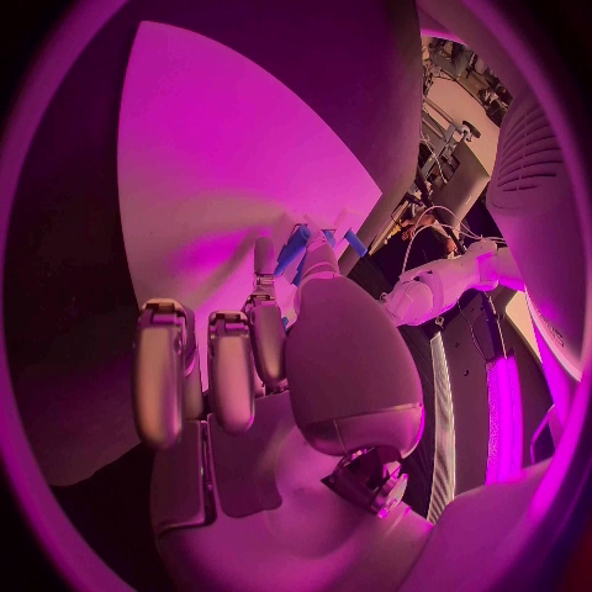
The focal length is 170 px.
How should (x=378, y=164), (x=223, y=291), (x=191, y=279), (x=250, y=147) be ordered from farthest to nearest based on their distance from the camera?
(x=378, y=164), (x=223, y=291), (x=191, y=279), (x=250, y=147)

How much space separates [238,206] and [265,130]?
40 millimetres

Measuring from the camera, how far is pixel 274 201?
11.3 centimetres

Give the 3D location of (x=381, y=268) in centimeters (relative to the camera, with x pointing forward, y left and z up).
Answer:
(240.6, -143.6, 34.7)

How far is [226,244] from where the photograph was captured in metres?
0.11

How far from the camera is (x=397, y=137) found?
0.585ft

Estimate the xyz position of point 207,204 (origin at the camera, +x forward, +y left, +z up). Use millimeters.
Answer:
(77, 45, 39)

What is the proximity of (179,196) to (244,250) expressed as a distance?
0.07 meters

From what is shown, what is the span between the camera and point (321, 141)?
3.97 inches

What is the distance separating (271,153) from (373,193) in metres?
0.24

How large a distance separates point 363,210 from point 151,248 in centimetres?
30.7

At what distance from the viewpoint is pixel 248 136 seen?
0.221ft

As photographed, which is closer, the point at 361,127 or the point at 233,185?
the point at 233,185

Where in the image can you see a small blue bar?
(296,250)

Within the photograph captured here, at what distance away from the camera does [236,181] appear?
0.08 m

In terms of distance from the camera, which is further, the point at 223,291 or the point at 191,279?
the point at 223,291

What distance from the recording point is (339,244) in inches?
10.97

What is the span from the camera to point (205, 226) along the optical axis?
0.09 m
